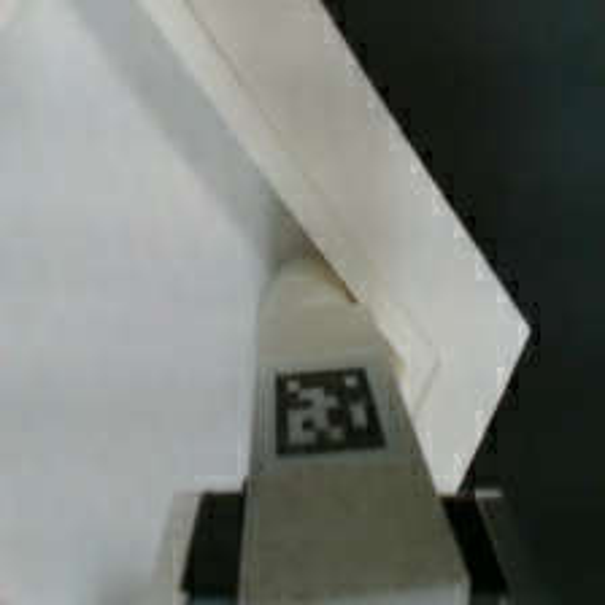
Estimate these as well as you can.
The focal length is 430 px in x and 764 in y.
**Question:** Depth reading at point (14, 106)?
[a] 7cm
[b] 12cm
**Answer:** b

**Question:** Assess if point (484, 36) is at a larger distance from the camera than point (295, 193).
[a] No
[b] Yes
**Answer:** b

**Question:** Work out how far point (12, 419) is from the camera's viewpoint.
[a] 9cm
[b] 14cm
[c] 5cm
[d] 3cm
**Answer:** b

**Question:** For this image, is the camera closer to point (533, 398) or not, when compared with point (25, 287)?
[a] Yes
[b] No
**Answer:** b

